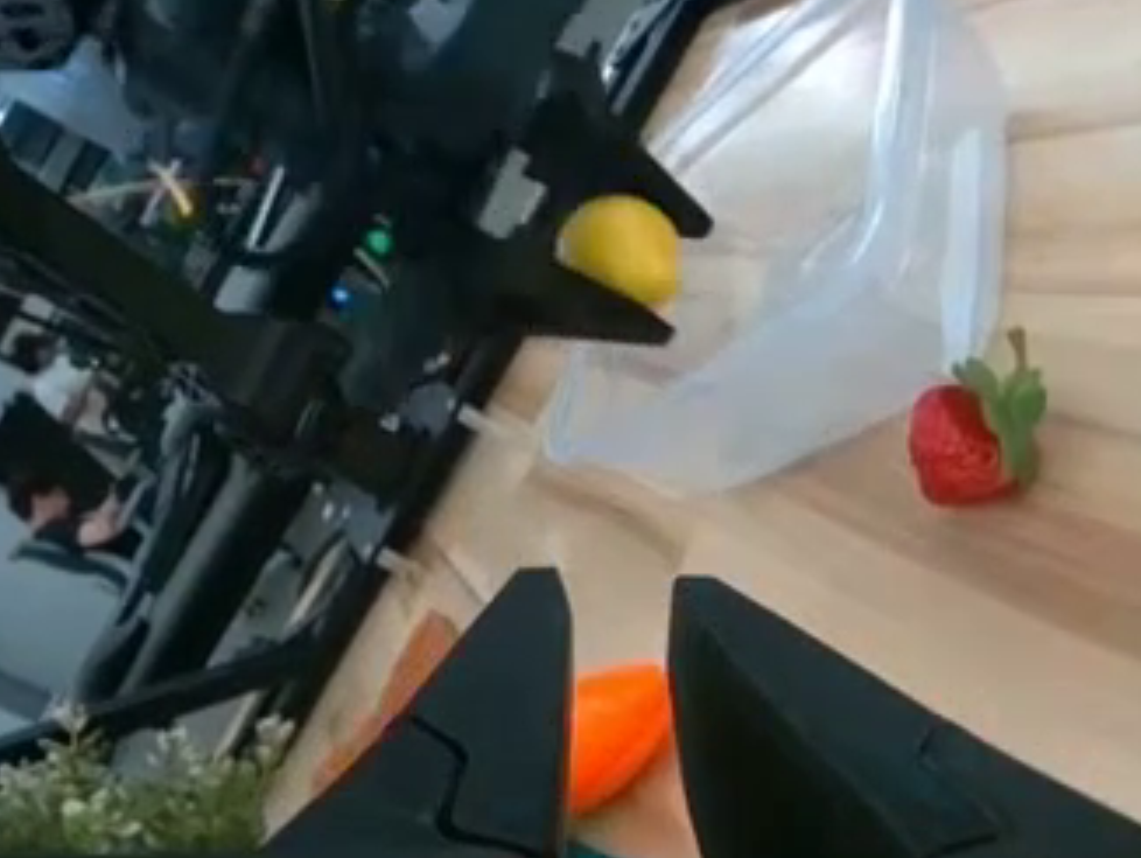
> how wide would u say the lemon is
3.9 cm.
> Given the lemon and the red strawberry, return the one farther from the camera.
The lemon.
